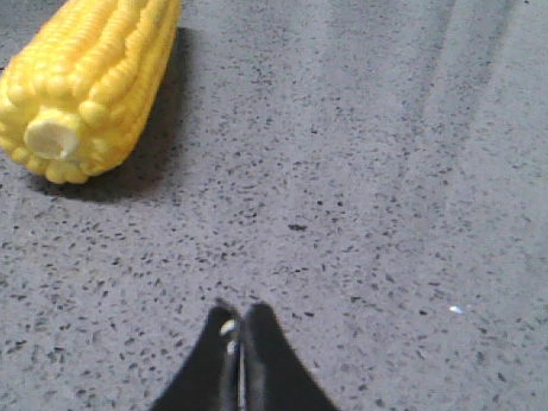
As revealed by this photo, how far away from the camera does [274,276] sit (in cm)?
18.6

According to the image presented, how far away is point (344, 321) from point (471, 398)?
39 millimetres

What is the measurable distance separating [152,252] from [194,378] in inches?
4.13

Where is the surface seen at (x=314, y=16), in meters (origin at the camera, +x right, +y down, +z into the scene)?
(0.025, -0.119, 0.363)

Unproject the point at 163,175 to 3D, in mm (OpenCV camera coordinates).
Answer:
(-42, -11, 218)

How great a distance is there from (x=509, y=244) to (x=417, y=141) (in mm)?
66

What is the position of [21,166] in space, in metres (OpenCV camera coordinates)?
(-0.094, -0.014, 0.212)

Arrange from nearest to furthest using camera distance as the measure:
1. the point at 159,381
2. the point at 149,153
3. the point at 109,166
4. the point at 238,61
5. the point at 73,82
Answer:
the point at 159,381 → the point at 73,82 → the point at 109,166 → the point at 149,153 → the point at 238,61

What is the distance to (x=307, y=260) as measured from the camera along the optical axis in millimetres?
193

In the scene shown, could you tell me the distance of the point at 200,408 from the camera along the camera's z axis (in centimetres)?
7.9

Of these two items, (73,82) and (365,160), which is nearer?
(73,82)

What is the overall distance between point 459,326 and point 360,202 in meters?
0.060

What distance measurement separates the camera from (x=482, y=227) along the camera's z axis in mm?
218

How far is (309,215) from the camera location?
211 millimetres

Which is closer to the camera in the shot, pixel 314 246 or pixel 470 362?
pixel 470 362

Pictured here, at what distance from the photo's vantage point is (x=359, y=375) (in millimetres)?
161

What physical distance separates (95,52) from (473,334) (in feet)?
0.483

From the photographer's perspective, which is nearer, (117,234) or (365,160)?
(117,234)

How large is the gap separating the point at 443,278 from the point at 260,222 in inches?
2.49

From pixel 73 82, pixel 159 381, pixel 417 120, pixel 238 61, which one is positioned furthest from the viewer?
pixel 238 61

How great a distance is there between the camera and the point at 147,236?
19.2 cm

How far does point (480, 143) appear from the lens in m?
0.265

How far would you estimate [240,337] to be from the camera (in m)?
0.100
